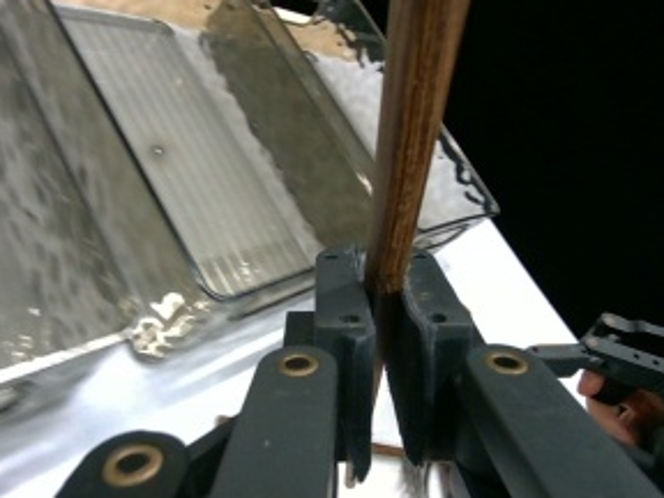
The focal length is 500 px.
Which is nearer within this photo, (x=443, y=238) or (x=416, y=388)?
(x=416, y=388)

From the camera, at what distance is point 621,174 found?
1073 millimetres

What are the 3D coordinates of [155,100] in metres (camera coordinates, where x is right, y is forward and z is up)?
(-0.124, 0.351, 0.105)

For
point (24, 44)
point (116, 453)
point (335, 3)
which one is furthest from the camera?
point (335, 3)

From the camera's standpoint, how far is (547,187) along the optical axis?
3.826 ft

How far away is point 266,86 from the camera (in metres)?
0.379

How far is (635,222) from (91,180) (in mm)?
1136

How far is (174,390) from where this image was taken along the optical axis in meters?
0.251

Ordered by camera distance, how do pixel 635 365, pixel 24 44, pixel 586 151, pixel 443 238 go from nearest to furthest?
pixel 24 44 → pixel 635 365 → pixel 443 238 → pixel 586 151

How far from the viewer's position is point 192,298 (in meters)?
0.206

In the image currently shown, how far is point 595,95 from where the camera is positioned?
1075 mm

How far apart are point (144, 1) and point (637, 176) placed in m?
1.043

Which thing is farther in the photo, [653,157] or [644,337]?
[653,157]

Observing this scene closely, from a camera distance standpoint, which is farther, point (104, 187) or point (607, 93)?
point (607, 93)

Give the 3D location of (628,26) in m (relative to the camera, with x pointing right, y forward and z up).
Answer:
(0.607, 1.019, 0.456)

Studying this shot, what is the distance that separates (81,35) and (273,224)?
0.599ft

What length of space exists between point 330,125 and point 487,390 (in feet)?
1.007

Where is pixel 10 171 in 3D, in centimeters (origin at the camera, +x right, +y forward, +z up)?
(-14.3, 22.0, 3.4)

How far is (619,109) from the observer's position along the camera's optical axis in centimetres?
105.4

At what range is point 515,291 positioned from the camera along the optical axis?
21.86 inches

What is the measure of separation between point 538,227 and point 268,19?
3.256ft

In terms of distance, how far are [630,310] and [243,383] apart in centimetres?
109.5

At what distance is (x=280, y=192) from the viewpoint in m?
0.379
